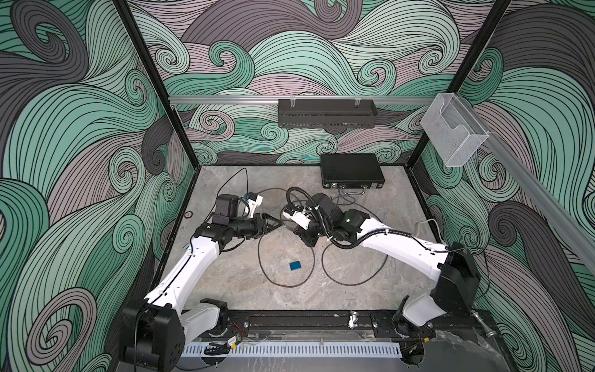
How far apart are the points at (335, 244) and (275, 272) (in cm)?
38.1
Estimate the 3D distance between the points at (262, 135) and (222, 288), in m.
0.712
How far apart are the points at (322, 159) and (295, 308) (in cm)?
71.2
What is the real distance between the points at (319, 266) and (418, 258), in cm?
48.1
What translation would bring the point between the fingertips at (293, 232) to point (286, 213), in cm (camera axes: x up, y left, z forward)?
7.6, 2.1, -8.7
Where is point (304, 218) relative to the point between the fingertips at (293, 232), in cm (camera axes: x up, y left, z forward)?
6.4, -3.3, -9.7
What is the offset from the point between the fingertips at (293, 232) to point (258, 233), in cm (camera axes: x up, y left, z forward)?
1.9, 10.5, -11.1
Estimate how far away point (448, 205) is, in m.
0.983
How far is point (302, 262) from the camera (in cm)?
89.6
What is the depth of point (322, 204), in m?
0.594
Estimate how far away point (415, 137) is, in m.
1.162
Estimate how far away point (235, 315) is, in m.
0.762
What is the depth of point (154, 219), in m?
0.919
